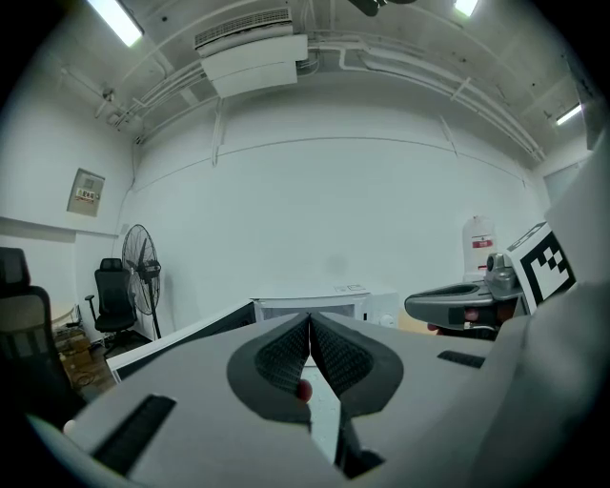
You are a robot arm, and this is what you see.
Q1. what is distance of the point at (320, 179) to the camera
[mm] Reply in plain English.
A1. The point at (320, 179) appears at a camera distance of 1080 mm.

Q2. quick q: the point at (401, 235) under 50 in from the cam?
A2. Yes.

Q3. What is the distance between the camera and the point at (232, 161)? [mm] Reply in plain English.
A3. From the viewpoint of this photo, the point at (232, 161) is 1137 mm away.

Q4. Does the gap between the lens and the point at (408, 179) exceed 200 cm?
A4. No.

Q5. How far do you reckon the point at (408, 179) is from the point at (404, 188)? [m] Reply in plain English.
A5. The real-world distance between the point at (408, 179) and the point at (404, 188) is approximately 0.107 m.

